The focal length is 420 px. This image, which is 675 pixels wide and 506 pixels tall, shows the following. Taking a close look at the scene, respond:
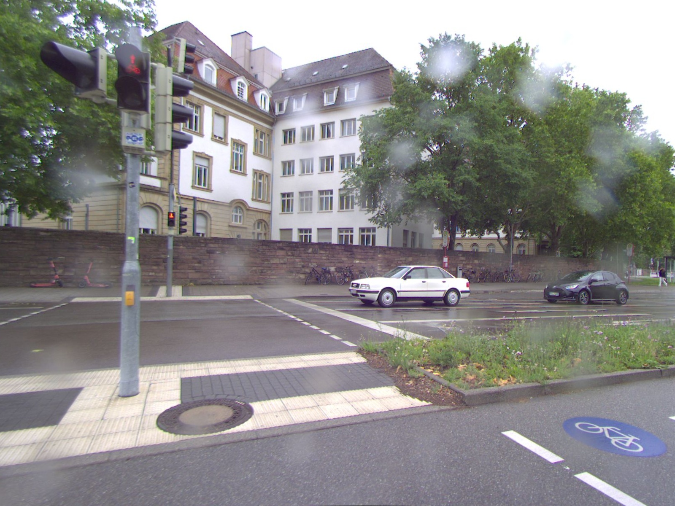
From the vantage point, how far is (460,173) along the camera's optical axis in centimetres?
2363

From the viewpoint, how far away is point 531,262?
34752 millimetres

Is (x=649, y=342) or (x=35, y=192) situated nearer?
(x=649, y=342)

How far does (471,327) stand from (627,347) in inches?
86.3

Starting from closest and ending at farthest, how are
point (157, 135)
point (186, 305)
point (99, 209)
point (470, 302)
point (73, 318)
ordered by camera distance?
1. point (157, 135)
2. point (73, 318)
3. point (186, 305)
4. point (470, 302)
5. point (99, 209)

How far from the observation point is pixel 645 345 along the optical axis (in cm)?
576

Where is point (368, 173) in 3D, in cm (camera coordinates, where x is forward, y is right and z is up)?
(2607, 196, 480)

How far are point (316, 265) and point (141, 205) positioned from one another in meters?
16.4

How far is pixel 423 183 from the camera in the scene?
23.5 m

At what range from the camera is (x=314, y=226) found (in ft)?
132

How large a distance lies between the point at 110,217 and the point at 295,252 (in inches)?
633

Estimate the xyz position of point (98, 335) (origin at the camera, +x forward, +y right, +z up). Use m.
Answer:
(18.39, -10.13, -3.39)

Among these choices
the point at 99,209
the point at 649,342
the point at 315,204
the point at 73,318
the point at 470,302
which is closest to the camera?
the point at 649,342

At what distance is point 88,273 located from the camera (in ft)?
60.3

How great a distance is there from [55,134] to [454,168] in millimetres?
19143

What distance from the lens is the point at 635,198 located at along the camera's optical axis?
1257 inches

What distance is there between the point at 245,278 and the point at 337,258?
544cm

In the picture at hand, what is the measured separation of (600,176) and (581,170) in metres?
5.58

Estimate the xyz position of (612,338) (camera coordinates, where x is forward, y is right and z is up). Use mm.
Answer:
(6079, 4215, -1268)

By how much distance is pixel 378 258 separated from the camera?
84.1 feet

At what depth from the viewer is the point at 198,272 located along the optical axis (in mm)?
20456

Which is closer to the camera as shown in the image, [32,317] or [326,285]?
[32,317]

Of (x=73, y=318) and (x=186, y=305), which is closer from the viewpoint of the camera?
(x=73, y=318)
